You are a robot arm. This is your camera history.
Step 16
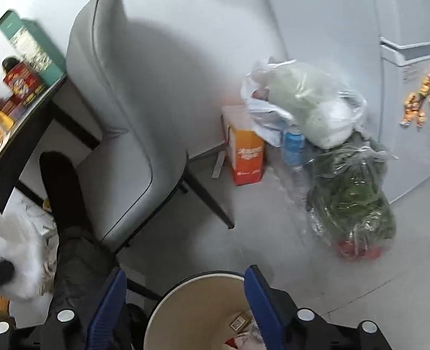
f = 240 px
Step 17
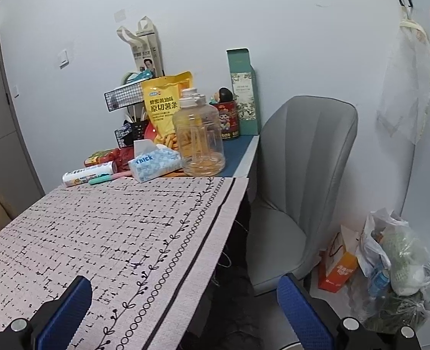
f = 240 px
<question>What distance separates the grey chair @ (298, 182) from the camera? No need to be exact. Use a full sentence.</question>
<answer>By my estimate, the grey chair @ (298, 182) is 84 centimetres from the camera.</answer>
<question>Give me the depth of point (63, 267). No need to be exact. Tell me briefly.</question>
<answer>The camera is separated from point (63, 267) by 34 centimetres.</answer>
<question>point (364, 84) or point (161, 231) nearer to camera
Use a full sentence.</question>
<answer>Of point (364, 84) and point (161, 231), nearest the camera position is point (161, 231).</answer>
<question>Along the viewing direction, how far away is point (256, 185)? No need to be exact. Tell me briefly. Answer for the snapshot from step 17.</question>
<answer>The distance between the lens and point (256, 185) is 103 centimetres.</answer>
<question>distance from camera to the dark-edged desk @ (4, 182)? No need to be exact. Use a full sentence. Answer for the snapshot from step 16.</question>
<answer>The range from the camera to the dark-edged desk @ (4, 182) is 29 centimetres.</answer>
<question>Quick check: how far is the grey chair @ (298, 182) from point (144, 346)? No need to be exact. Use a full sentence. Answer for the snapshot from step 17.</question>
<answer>The distance from the grey chair @ (298, 182) to point (144, 346) is 76 centimetres.</answer>
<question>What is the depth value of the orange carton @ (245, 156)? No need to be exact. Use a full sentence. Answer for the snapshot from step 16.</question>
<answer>Seen from the camera, the orange carton @ (245, 156) lies at a depth of 88 centimetres.</answer>
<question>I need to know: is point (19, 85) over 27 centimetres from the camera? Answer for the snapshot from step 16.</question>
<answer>Yes</answer>
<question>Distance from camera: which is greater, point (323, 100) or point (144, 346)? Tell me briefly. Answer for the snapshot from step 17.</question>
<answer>For point (323, 100) versus point (144, 346), the deeper object is point (323, 100).</answer>
